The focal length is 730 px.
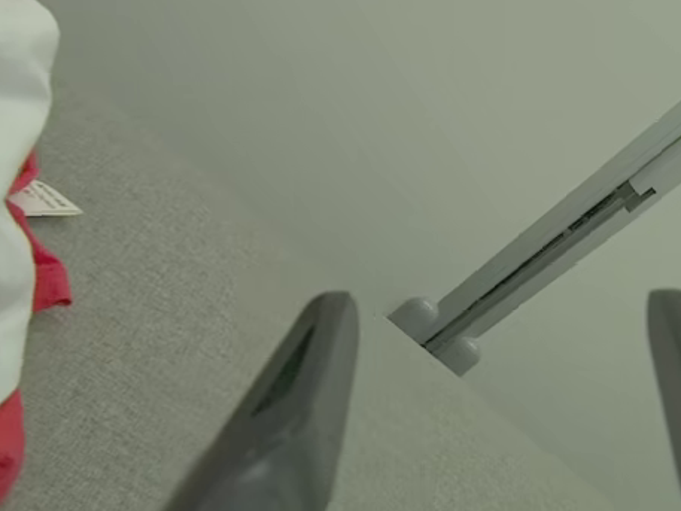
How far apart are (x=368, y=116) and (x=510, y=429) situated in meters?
0.364

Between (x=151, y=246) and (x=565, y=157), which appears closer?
(x=151, y=246)

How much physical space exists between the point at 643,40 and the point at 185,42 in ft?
1.396

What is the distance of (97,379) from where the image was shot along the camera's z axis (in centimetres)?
27.5

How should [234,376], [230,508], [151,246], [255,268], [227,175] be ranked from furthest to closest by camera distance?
[227,175] → [255,268] → [151,246] → [234,376] → [230,508]

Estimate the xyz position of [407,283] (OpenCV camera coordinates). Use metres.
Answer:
(0.075, 0.032, 0.813)

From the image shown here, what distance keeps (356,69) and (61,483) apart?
538 mm

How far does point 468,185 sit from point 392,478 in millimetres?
453

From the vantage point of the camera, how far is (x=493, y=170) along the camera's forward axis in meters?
0.732

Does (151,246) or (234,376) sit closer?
(234,376)

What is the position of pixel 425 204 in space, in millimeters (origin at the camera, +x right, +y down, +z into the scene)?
(89, -52, 763)

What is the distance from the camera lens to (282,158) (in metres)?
0.765

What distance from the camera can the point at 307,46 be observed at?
0.707 metres

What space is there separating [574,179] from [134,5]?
1.450 ft

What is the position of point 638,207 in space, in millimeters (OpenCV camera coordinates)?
(308, -50, 719)

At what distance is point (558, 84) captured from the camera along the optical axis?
680 mm

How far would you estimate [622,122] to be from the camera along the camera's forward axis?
68.5cm

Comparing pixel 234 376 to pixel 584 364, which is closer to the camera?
pixel 234 376

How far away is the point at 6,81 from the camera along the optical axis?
207mm

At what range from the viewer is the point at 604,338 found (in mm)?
800

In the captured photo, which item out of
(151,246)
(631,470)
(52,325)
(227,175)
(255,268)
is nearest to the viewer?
(52,325)

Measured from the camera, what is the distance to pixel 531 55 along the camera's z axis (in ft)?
2.204

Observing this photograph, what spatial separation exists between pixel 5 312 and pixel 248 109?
547 mm
